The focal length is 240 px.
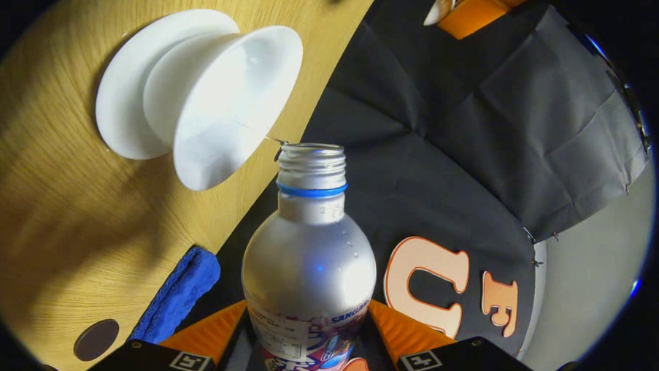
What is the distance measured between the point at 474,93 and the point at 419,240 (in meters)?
0.601

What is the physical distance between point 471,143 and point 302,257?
0.814 m

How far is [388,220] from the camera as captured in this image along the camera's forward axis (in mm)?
545

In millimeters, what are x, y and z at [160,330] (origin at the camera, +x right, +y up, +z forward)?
(-204, -204, 178)

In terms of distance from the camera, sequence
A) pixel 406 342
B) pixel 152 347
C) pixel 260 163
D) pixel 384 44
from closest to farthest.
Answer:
pixel 152 347
pixel 406 342
pixel 260 163
pixel 384 44

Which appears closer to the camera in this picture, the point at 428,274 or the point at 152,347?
the point at 152,347

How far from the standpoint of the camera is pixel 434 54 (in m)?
0.639

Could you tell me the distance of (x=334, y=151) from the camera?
8.5 centimetres

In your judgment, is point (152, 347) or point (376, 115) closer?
point (152, 347)

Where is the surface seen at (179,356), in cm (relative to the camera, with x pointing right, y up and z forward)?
(-5.4, -7.3, 5.1)

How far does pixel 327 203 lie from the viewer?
8.5 centimetres

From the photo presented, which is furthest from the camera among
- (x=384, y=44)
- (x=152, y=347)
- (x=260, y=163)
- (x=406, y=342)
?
(x=384, y=44)

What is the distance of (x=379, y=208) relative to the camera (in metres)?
0.558

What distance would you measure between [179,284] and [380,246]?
0.411 metres

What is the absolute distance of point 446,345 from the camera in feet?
0.211

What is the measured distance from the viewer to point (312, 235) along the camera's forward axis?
0.083 m

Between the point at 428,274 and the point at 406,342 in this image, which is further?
the point at 428,274

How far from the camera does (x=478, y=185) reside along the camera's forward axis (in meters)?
0.689

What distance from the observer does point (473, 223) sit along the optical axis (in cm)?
62.6

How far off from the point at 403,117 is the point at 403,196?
0.962 ft

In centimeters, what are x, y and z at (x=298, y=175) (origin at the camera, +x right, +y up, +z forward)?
(-1.1, 0.4, 8.2)

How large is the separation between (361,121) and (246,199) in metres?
0.418

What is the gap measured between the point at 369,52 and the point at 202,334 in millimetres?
890
